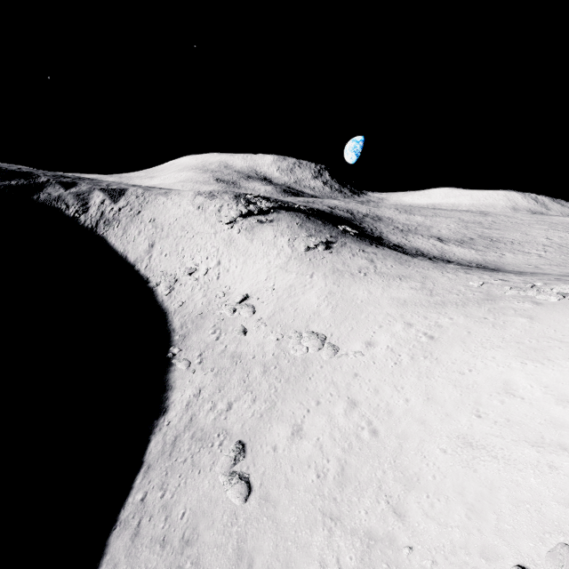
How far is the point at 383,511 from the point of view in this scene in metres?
9.73

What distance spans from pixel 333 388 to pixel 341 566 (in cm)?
882

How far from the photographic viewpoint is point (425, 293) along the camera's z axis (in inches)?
964

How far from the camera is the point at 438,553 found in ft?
26.3

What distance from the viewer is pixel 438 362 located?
1589cm

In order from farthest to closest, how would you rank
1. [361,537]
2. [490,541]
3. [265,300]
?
[265,300], [361,537], [490,541]

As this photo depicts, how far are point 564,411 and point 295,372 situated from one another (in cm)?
1302

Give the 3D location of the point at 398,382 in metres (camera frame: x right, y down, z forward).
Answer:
(6.30, 5.42, 15.69)

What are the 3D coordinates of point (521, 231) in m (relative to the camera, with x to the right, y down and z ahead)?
(49.79, -11.12, 59.78)

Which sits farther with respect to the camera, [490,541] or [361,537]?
[361,537]

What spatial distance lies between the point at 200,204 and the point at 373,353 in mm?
36192

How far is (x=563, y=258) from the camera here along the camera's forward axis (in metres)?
41.5

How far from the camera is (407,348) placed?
59.7ft

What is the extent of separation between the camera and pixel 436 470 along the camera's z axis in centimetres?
1037

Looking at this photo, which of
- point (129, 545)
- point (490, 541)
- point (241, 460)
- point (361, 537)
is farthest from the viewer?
point (241, 460)

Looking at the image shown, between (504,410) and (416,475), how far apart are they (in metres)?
4.61

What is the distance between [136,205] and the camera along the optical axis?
43.5m

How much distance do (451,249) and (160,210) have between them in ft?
157

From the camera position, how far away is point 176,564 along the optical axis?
9656mm

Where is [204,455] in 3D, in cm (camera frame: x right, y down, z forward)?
(-402, 855, 1421)

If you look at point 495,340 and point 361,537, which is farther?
point 495,340

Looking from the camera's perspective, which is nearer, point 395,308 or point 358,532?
point 358,532

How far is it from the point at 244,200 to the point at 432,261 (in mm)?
28805
